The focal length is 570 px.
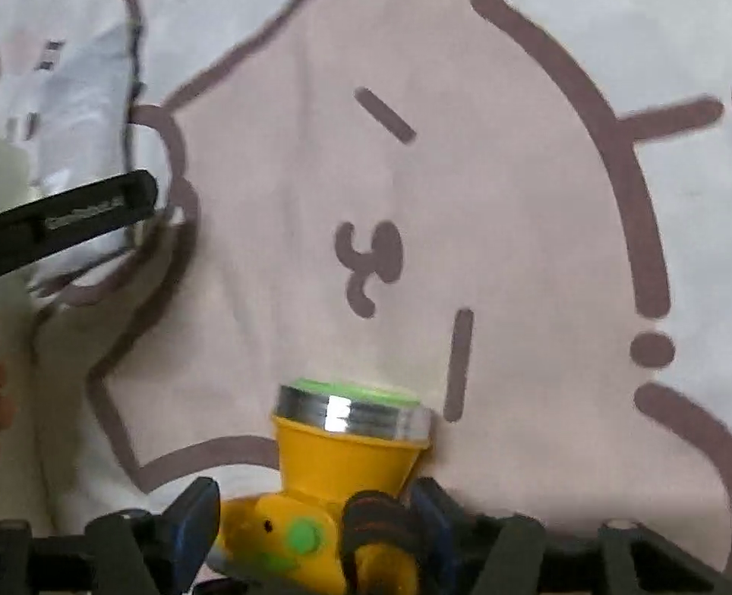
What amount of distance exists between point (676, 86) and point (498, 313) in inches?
4.18

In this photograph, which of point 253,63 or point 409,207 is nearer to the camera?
point 409,207

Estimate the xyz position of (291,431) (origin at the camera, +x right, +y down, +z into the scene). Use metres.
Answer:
(-0.019, 0.034, 0.139)

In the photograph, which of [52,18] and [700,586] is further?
[52,18]

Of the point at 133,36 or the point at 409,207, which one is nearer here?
the point at 409,207

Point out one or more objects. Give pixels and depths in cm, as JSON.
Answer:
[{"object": "yellow plastic lamp", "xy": [336, 470], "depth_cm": 13.3}]

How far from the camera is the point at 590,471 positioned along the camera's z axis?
161 mm

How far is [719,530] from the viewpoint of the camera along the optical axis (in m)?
0.140

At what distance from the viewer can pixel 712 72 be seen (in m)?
0.164

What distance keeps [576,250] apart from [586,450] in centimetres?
6.3

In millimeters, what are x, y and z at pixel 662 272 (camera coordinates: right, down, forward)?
(94, -10, 163)

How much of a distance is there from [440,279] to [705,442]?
103 millimetres

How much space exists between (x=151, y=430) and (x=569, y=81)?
0.218 meters

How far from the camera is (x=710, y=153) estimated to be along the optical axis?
161 millimetres

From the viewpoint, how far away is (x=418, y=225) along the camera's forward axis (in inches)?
7.78

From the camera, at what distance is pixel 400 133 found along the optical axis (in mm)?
208

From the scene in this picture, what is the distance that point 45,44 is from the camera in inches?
13.06

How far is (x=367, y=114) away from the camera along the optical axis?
0.215 m
